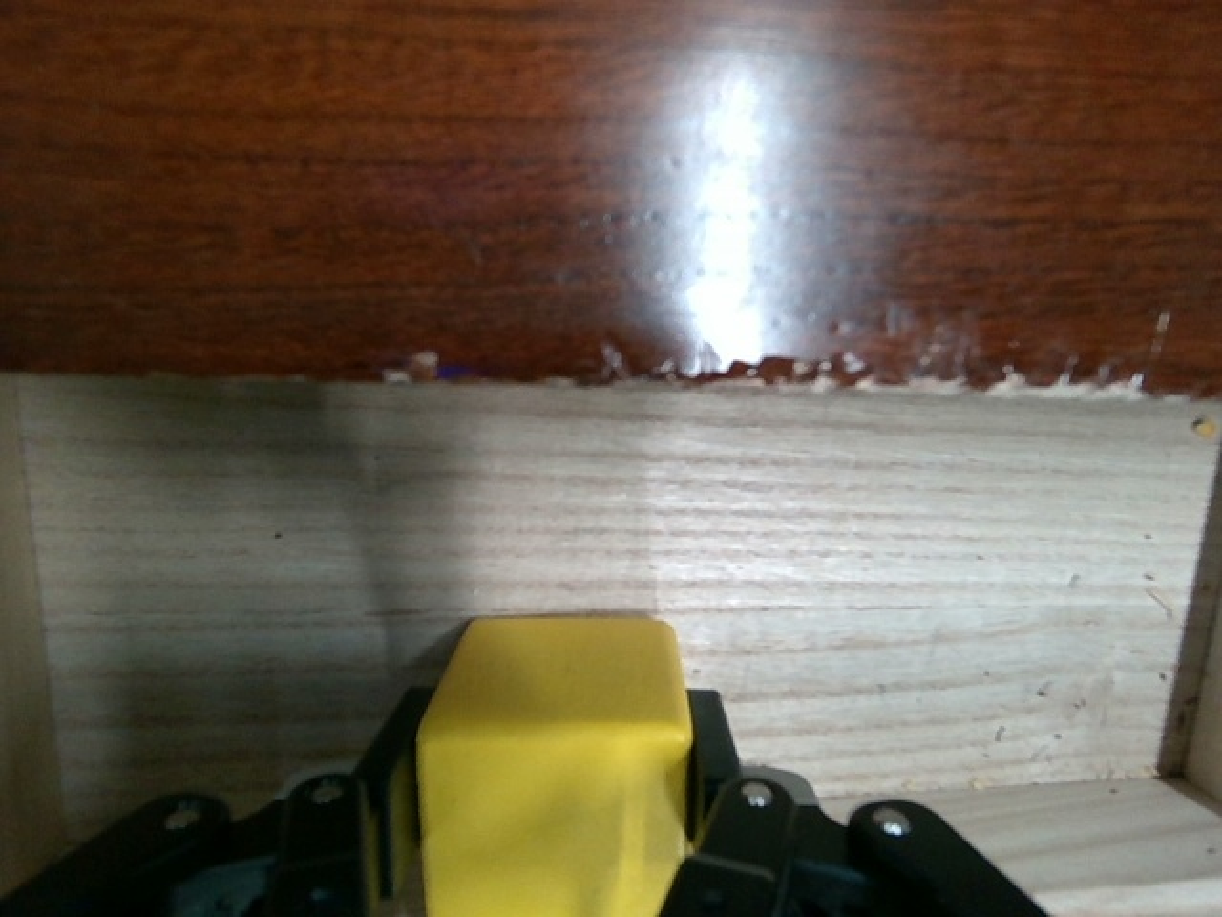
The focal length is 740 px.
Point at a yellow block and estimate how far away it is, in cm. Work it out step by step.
Position in the image: (554, 749)
Edge pixels: (419, 767), (686, 767)
Size in the image = 686 − 419 = 267 px
Real size ≈ 4.8 cm
Distance from the camera = focal length × real size / size in the image = 740 × 4.8 / 267 = 13.3 cm
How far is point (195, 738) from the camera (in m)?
0.174
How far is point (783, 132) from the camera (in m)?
0.085
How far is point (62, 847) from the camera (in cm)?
17.3
